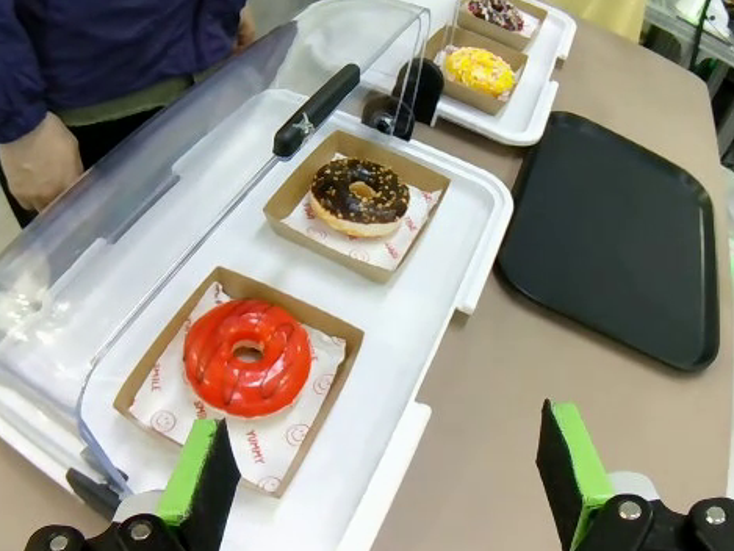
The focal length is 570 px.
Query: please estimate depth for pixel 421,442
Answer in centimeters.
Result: 41.5 centimeters.
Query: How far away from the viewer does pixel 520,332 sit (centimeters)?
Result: 49.3 centimeters.
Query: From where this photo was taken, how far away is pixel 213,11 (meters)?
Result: 0.601 meters.
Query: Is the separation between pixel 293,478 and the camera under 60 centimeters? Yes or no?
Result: Yes.
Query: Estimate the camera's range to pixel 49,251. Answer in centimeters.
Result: 38.8 centimeters.
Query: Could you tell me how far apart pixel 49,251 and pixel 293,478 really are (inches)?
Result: 9.8 inches.
